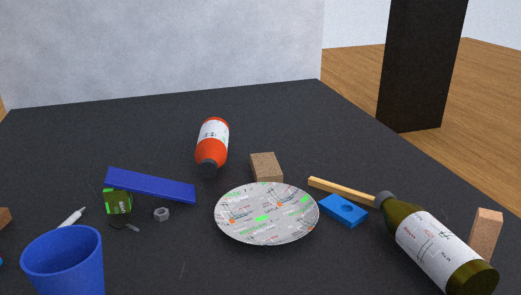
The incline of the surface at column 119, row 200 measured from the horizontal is 90°.
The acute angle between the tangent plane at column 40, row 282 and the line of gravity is 8°.
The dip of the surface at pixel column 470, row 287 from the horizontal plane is 90°.
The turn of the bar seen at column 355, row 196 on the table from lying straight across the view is 35°.
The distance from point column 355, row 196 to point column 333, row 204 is 4 centimeters.
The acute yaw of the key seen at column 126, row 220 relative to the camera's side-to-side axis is 35°.
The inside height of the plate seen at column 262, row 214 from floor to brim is 1 centimeter.
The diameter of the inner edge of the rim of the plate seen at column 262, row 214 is 15 centimeters.
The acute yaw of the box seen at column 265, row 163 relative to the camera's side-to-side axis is 80°.
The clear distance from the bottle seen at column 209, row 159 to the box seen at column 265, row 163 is 4 centimeters.
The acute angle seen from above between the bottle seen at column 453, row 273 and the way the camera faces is 18°.
